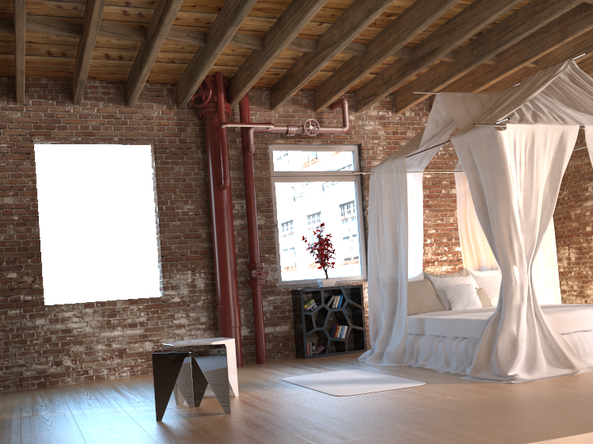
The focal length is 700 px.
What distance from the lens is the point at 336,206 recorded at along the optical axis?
9131 mm

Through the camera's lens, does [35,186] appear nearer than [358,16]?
No

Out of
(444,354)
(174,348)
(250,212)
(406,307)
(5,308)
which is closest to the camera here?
(174,348)

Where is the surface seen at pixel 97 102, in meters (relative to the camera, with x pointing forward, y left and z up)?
(8.08, 2.25, 1.34)

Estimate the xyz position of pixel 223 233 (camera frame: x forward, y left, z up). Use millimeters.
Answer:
(8127, 841, -137)

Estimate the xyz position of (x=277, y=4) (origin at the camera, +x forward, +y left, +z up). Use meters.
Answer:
(6.59, 0.18, 1.99)

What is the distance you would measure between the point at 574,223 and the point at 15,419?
7.57 m

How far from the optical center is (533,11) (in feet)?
22.9

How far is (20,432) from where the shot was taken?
4.93 meters

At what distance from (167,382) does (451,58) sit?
5.12m

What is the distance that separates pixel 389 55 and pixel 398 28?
0.35 m

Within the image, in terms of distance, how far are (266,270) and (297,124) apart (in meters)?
1.97

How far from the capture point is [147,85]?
8.31 metres

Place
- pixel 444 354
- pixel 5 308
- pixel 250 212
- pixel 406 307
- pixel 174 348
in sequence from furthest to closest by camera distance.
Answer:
pixel 250 212 > pixel 5 308 > pixel 406 307 > pixel 444 354 > pixel 174 348

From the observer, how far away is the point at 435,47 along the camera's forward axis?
24.7 feet

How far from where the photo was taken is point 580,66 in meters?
8.73

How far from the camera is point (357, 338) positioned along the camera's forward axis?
881 centimetres

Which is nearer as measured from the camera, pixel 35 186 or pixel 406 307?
pixel 406 307

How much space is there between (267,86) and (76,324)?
3641 millimetres

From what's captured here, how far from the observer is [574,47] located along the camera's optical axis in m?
8.03

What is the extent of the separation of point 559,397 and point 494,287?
10.8ft

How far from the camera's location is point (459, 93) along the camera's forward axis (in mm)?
6813

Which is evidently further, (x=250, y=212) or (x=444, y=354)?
(x=250, y=212)
